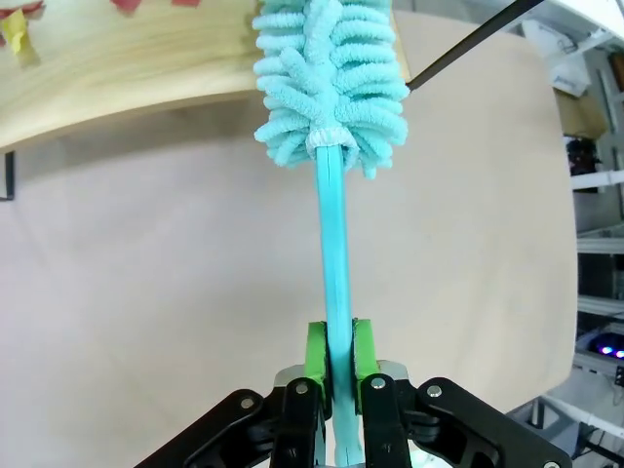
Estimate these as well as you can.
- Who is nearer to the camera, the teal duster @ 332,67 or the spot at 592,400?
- The teal duster @ 332,67
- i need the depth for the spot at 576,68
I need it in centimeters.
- 169.5 centimeters
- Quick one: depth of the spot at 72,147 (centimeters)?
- 31.5 centimeters
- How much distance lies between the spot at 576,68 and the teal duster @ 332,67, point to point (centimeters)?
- 257.2 centimeters
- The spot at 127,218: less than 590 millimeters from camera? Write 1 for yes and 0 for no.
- 1
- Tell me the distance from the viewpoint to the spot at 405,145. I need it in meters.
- 0.405 meters
